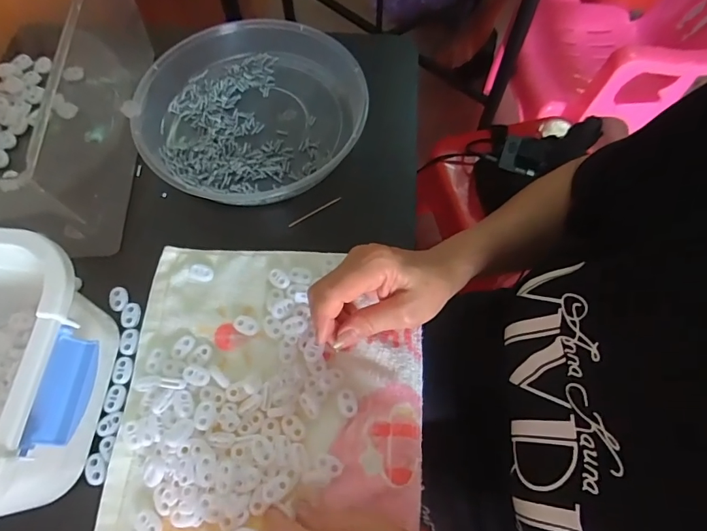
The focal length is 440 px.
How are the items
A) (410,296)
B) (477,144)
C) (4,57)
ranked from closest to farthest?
(410,296) < (4,57) < (477,144)

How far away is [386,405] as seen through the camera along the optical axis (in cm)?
35.3

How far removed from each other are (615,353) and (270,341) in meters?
0.320

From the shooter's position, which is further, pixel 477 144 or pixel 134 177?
pixel 477 144

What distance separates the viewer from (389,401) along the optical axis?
0.354 metres

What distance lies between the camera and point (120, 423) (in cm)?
34.9

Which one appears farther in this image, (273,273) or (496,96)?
(496,96)

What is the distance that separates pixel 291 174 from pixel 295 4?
1344 millimetres

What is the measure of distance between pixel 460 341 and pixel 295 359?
0.234 meters

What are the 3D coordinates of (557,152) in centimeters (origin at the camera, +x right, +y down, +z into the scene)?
(34.0, -19.0, 73.1)

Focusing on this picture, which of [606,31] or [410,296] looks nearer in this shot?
[410,296]

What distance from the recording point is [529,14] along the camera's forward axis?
0.963m

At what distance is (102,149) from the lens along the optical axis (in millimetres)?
459

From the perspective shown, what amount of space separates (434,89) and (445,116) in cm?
10.2

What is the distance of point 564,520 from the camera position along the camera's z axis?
0.265 metres

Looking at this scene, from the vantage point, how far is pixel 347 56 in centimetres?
47.8

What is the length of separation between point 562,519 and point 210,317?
298mm

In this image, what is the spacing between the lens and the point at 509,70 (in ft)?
3.757

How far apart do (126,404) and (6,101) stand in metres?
0.376

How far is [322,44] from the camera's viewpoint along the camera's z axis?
19.47 inches

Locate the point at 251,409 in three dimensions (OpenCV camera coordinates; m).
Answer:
(-0.081, 0.115, 0.347)

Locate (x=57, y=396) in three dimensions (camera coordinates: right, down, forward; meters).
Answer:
(-0.191, 0.085, 0.282)

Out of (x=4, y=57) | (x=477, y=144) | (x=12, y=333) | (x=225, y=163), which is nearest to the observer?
(x=12, y=333)
